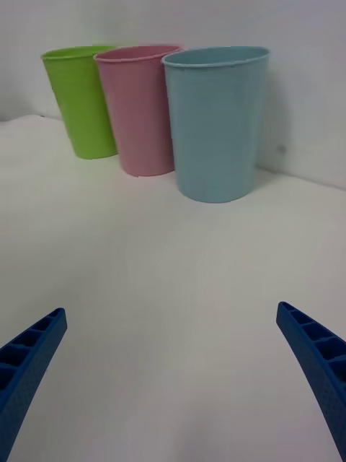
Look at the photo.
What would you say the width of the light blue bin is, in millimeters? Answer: 147 mm.
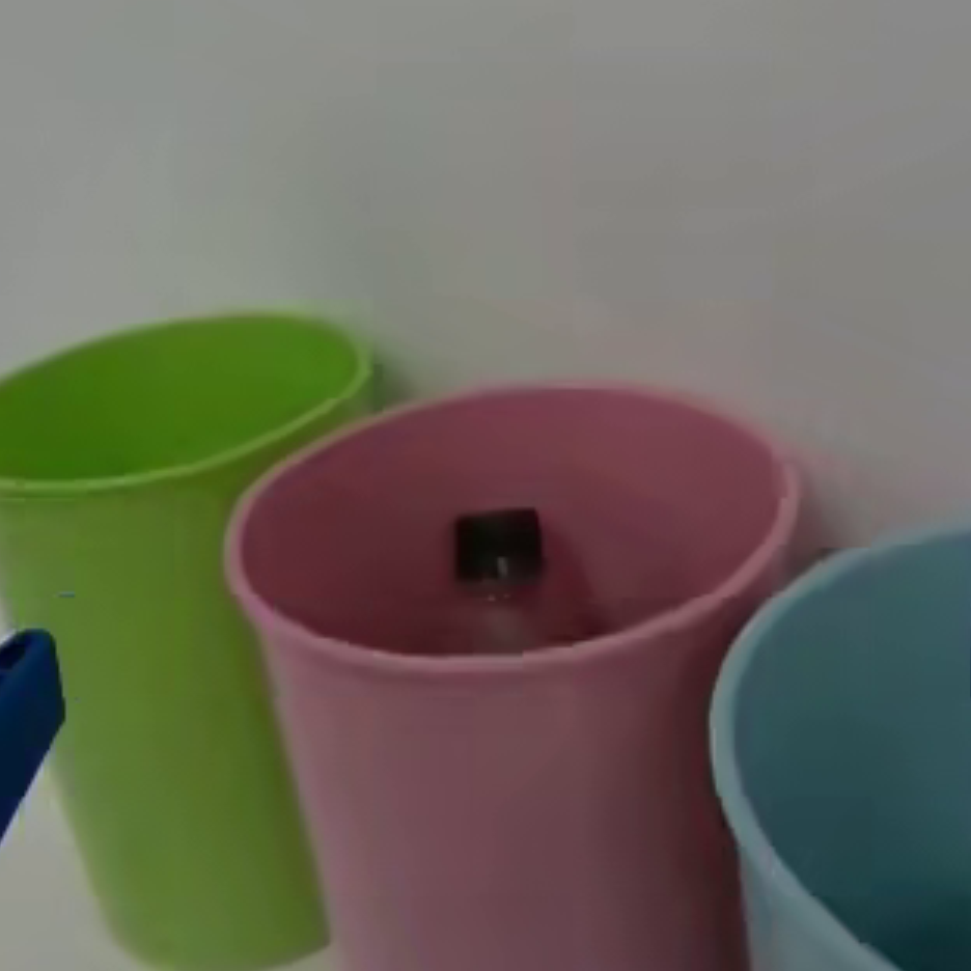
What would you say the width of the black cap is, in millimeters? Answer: 31 mm.
